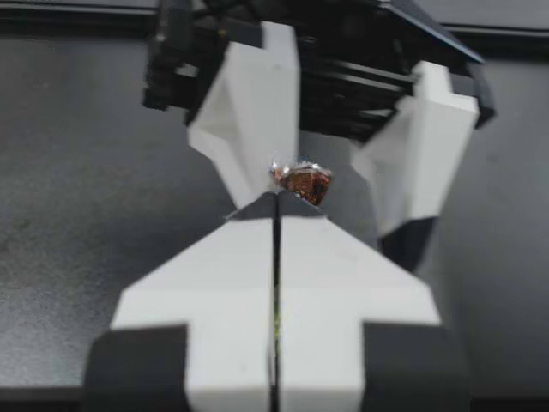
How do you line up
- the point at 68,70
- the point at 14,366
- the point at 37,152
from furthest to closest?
the point at 68,70
the point at 37,152
the point at 14,366

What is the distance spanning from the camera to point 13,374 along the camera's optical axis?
1.095ft

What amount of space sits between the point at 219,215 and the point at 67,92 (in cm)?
20.7

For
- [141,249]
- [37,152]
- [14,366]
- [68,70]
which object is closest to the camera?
[14,366]

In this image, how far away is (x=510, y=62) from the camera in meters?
0.580

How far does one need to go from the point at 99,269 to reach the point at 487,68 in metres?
0.437

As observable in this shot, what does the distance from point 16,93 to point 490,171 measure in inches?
16.97

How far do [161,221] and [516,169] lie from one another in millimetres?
305

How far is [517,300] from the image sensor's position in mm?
386

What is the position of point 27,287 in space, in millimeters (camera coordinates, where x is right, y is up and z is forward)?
(-167, -50, 372)

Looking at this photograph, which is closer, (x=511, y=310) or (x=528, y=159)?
(x=511, y=310)

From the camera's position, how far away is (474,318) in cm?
37.5

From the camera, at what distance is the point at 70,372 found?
0.336m

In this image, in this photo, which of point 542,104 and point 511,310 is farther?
point 542,104

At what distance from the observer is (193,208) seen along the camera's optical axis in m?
0.423

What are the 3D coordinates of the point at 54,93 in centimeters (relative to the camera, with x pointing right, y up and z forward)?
(-20.1, 11.2, 50.5)

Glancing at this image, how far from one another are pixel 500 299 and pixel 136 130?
32.2cm

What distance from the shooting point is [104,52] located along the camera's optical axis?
55.0 centimetres

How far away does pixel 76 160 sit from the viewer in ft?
1.474

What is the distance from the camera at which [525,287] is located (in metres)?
0.394

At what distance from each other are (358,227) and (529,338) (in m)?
0.140

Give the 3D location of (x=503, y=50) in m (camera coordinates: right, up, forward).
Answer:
(0.252, 0.178, 0.593)
